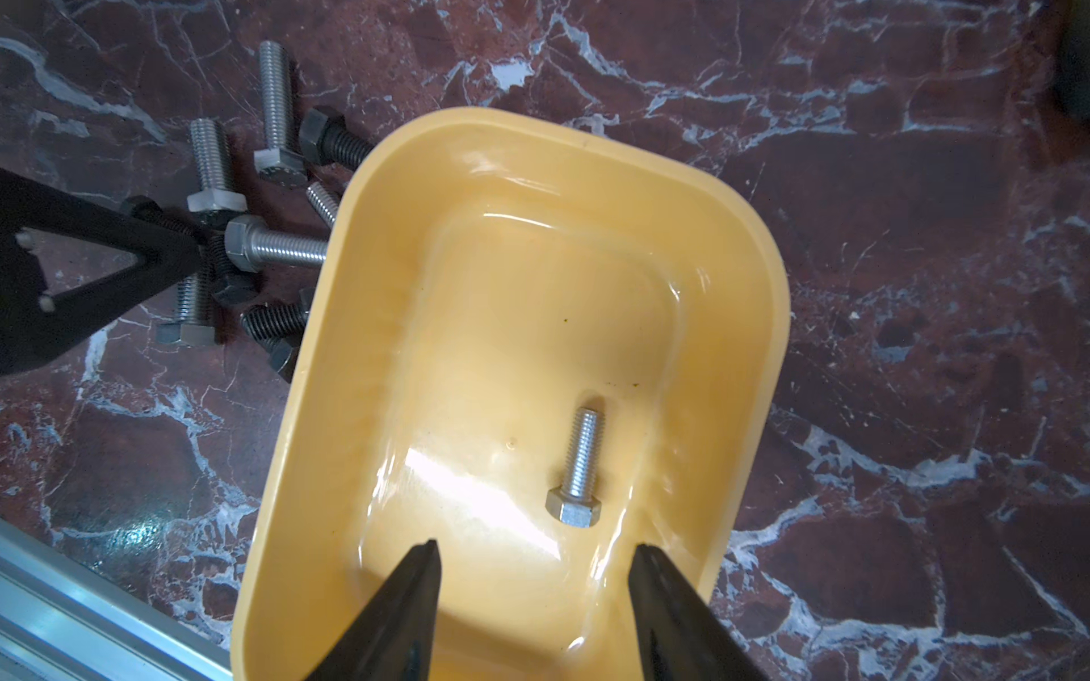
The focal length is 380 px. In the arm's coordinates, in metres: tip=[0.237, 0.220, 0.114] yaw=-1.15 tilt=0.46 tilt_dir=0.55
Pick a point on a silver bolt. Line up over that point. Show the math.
Silver bolt: pixel (573, 507)
Where the gripper would land: (546, 445)
Offset right in the image: about 0.013 m
Offset up in the image: about -0.020 m
Image right, in the arm's axes = (cos(yaw), sin(yaw)) = (cos(-1.15), sin(-1.15)) = (0.408, -0.913)
Image up, in the arm's axes = (-sin(yaw), cos(yaw)) = (0.913, 0.408)
Move = offset right * image right + offset up * image up = 0.013 * (0.408, -0.913) + (-0.020) * (0.913, 0.408) = (-0.013, -0.020) m
Target = tip + move = (0.237, 0.220) + (-0.013, -0.020) = (0.224, 0.200) m
Distance to move = sqrt((-0.013)^2 + (-0.020)^2) = 0.024 m
Already lined up (within 0.02 m)? 0.024 >= 0.02, so no
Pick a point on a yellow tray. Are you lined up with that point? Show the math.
Yellow tray: pixel (546, 268)
Where the gripper would land: (546, 445)
Offset right in the image: about 0.000 m
Offset up in the image: about 0.085 m
Image right, in the arm's axes = (cos(yaw), sin(yaw)) = (cos(-1.15), sin(-1.15)) = (0.408, -0.913)
Image up, in the arm's axes = (-sin(yaw), cos(yaw)) = (0.913, 0.408)
Move = offset right * image right + offset up * image up = 0.000 * (0.408, -0.913) + 0.085 * (0.913, 0.408) = (0.078, 0.035) m
Target = tip + move = (0.237, 0.220) + (0.078, 0.035) = (0.315, 0.255) m
Distance to move = sqrt(0.078^2 + 0.035^2) = 0.085 m
Lined up (within 0.02 m)? 0.085 >= 0.02, so no
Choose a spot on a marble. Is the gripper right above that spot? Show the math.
Marble: pixel (876, 117)
Where the gripper would land: (546, 445)
Offset right in the image: about 0.163 m
Offset up in the image: about 0.155 m
Image right, in the arm's axes = (cos(yaw), sin(yaw)) = (cos(-1.15), sin(-1.15)) = (0.408, -0.913)
Image up, in the arm's axes = (-sin(yaw), cos(yaw)) = (0.913, 0.408)
Move = offset right * image right + offset up * image up = 0.163 * (0.408, -0.913) + 0.155 * (0.913, 0.408) = (0.208, -0.086) m
Target = tip + move = (0.237, 0.220) + (0.208, -0.086) = (0.445, 0.134) m
Distance to move = sqrt(0.208^2 + (-0.086)^2) = 0.225 m
Lined up (within 0.02 m)? 0.225 >= 0.02, so no
